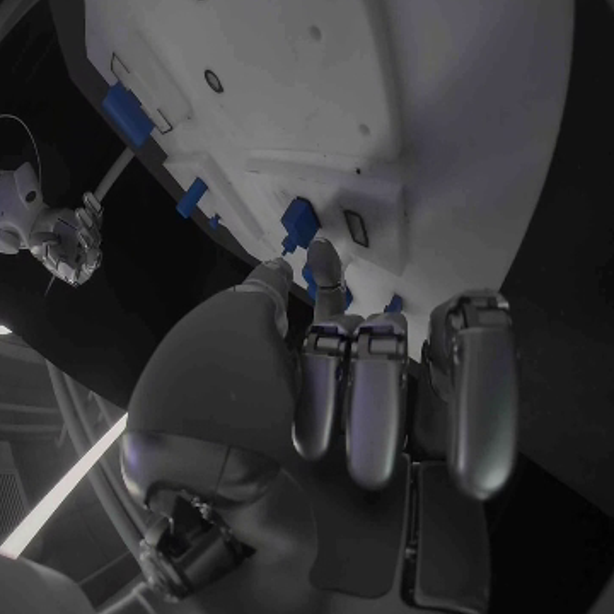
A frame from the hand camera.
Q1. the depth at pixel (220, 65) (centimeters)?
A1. 8.0 cm.

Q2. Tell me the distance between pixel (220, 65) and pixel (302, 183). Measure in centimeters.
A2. 6.7 cm.

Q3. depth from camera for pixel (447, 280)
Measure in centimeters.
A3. 11.7 cm.

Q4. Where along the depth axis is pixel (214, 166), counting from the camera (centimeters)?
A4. 19.9 cm.

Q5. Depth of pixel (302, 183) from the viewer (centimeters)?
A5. 12.3 cm.

